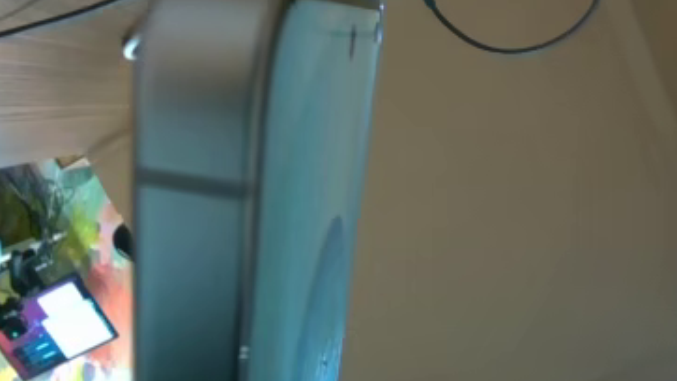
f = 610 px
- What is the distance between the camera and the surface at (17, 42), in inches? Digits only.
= 15.7
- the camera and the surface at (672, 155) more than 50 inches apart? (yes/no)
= no
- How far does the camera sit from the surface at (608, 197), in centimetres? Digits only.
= 82.6
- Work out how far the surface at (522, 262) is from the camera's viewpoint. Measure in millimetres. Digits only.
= 861
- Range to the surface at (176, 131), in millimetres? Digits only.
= 49
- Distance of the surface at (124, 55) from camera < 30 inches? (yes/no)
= yes
